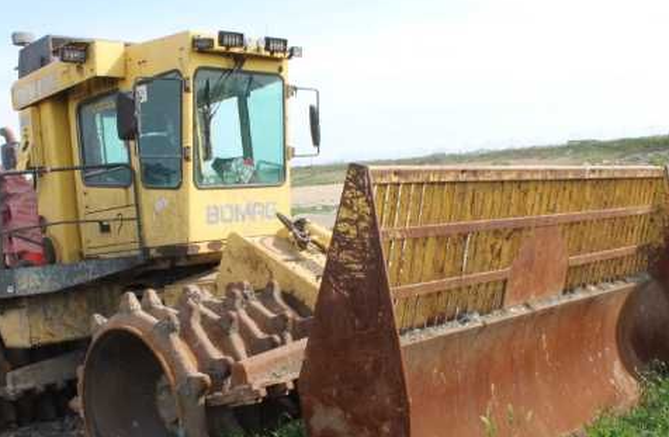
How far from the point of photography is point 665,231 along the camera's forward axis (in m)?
6.51

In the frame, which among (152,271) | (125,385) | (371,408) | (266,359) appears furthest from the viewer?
(152,271)

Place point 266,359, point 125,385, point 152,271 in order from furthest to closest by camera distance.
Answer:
point 152,271 → point 125,385 → point 266,359

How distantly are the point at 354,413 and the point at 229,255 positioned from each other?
2.54m

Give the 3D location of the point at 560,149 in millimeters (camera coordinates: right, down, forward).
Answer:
(10773, -3282, 42840)

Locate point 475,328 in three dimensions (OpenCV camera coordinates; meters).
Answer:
(0.76, 0.59, 4.78)

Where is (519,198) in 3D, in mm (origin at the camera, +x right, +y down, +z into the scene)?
(1049, -111, 5071)

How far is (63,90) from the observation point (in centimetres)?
749

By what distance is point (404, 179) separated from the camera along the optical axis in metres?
4.24

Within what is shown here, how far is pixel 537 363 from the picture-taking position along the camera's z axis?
5.36m

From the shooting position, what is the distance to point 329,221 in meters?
26.0

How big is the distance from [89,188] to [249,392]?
328 centimetres

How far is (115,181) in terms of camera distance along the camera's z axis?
7155 millimetres

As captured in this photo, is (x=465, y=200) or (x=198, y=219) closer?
(x=465, y=200)

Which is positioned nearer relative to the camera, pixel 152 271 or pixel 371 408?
pixel 371 408

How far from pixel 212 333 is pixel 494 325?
1.70 metres

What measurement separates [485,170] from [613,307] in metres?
1.91

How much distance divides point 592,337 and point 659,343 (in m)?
0.88

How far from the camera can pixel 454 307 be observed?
472cm

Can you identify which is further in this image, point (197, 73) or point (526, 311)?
point (197, 73)

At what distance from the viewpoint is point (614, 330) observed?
616 cm

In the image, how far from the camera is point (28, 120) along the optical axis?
26.2 ft

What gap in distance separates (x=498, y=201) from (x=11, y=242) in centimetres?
472
